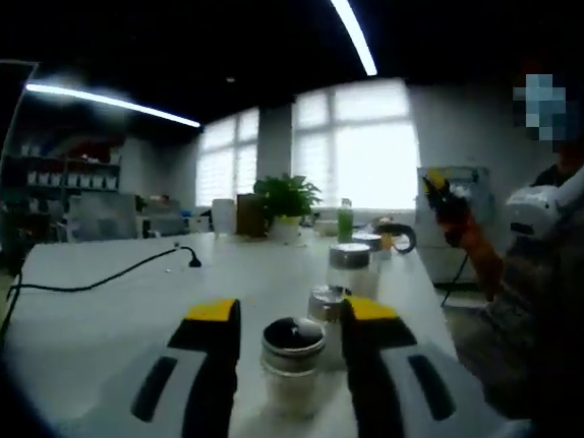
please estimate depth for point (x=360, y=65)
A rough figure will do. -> 8 ft
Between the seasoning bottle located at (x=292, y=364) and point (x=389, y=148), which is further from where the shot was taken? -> Point (x=389, y=148)
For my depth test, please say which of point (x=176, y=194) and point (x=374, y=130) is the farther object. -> Point (x=176, y=194)
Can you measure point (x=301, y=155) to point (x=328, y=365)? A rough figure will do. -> 10 ft
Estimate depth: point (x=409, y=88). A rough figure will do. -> 7 ft
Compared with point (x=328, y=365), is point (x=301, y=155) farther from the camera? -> Yes
